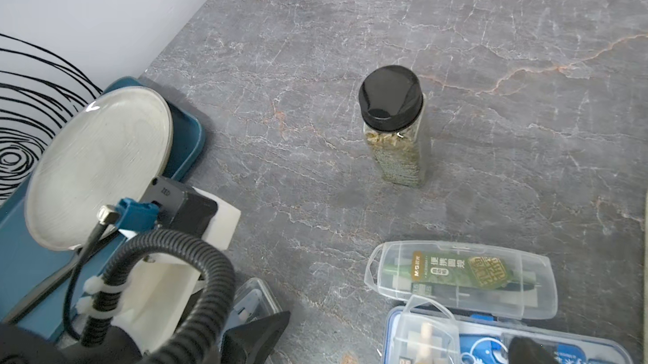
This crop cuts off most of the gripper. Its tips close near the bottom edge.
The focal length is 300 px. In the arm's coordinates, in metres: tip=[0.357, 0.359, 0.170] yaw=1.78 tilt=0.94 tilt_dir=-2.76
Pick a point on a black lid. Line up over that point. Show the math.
Black lid: pixel (389, 91)
Spot straight below the gripper: (408, 347)
Offset right in the image ≈ 0.004 m
Offset up in the image ≈ 0.140 m
Image right, in the arm's axes = (cos(yaw), sin(yaw)) = (cos(1.78), sin(1.78)) = (-0.208, 0.978)
Image up, in the arm's axes = (-sin(yaw), cos(yaw)) = (-0.978, -0.208)
Move = offset right · image right + offset up · image up = 0.004 · (-0.208, 0.978) + 0.140 · (-0.978, -0.208) = (-0.138, -0.025) m
Target = tip + move = (0.357, 0.359) + (-0.138, -0.025) = (0.219, 0.334) m
Distance to move = √((-0.138)² + (-0.025)²) = 0.140 m
Lined up before the move (within 0.02 m)? 0.140 ≥ 0.02, so no
